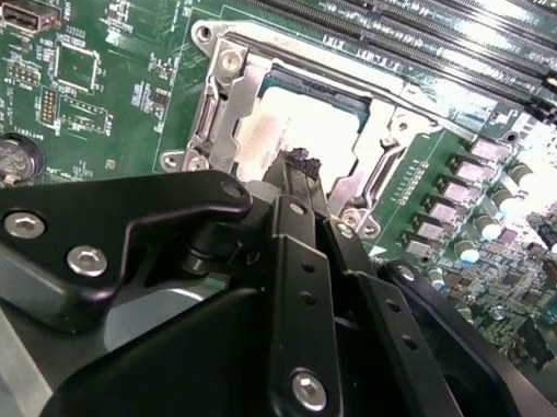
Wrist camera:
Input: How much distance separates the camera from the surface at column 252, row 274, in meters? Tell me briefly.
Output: Along the camera's viewing axis, the surface at column 252, row 274 is 0.100 m out.
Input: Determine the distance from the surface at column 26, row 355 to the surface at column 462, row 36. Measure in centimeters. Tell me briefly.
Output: The surface at column 26, row 355 and the surface at column 462, row 36 are 15.9 cm apart.
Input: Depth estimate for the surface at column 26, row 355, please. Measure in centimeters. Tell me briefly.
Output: The distance between the lens and the surface at column 26, row 355 is 6.5 cm.
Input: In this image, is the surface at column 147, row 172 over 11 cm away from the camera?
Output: yes
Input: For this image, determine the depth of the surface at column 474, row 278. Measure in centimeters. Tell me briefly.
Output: The surface at column 474, row 278 sits 21.3 cm from the camera.
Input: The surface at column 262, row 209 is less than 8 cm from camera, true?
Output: no
